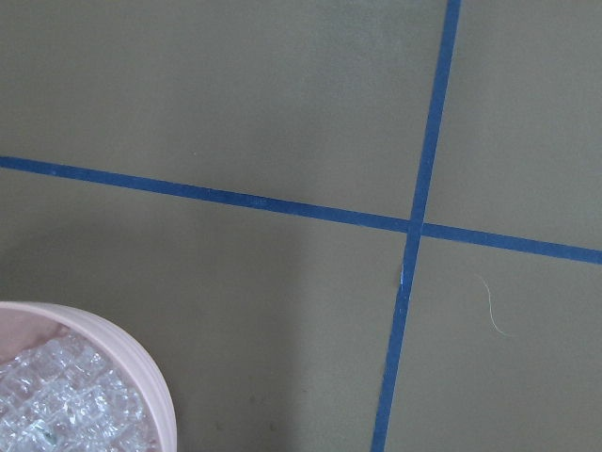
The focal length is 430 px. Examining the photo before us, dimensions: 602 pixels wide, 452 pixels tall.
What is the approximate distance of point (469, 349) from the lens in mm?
333

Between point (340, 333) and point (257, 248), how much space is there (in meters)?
0.093

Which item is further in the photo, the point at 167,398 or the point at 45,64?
the point at 45,64

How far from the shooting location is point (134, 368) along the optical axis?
25.8 centimetres

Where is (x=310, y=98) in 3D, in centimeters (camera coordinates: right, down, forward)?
(0.7, -9.8, 33.8)

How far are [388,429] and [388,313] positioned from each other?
0.091 m

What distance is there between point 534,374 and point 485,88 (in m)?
0.220

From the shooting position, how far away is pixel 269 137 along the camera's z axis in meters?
0.340

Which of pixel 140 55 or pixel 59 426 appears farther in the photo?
pixel 140 55

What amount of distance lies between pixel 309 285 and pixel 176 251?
109mm

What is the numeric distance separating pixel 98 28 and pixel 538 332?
41.8 centimetres

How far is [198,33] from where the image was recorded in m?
0.342

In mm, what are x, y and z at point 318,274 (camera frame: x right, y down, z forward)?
(13, 39, 339)

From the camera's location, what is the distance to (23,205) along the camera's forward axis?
1.153ft

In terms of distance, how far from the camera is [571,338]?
32.9cm

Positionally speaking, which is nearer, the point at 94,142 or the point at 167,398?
the point at 167,398

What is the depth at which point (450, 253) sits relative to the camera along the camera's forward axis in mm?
333

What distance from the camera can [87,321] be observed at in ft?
0.872

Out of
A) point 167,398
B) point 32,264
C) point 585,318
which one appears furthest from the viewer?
point 32,264

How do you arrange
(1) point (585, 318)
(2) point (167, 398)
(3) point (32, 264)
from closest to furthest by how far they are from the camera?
(2) point (167, 398) → (1) point (585, 318) → (3) point (32, 264)

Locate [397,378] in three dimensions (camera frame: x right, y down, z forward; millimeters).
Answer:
(74, 119, 337)

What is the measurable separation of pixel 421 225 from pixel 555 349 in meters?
0.138

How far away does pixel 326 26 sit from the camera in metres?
0.336
